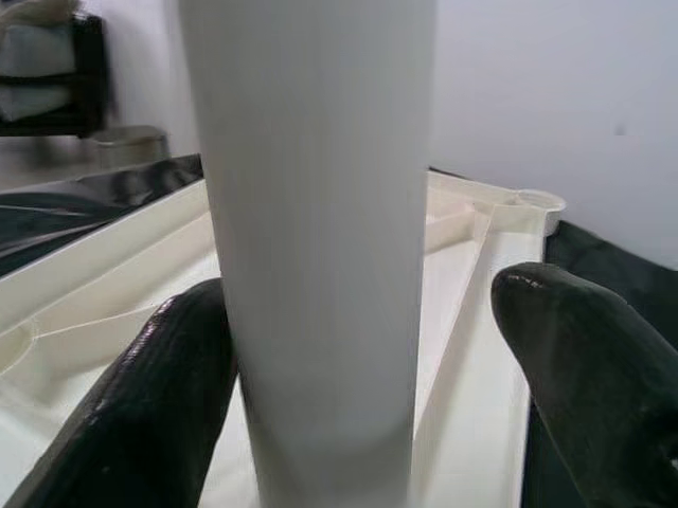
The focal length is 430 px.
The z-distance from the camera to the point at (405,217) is 6.9 centimetres.
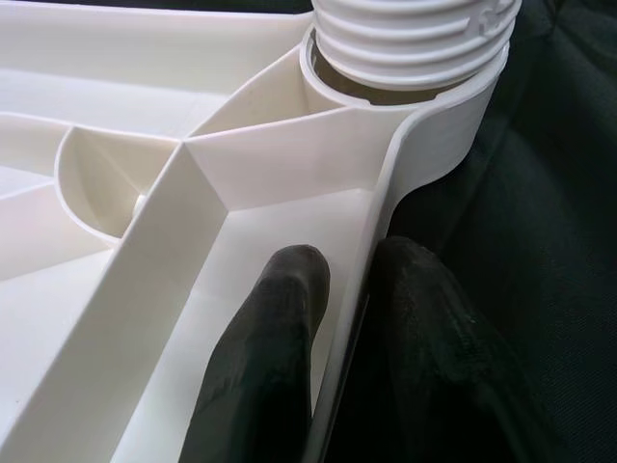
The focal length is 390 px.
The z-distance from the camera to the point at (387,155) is 10.4 centimetres.
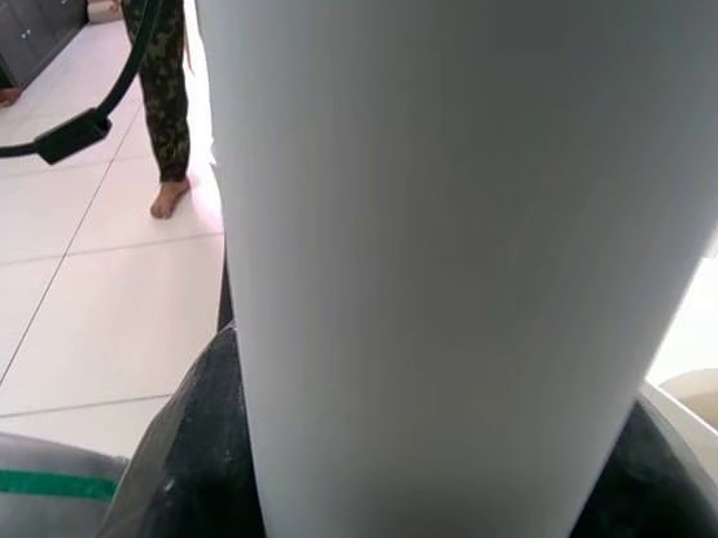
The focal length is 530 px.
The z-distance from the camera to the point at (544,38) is 3.7 centimetres.
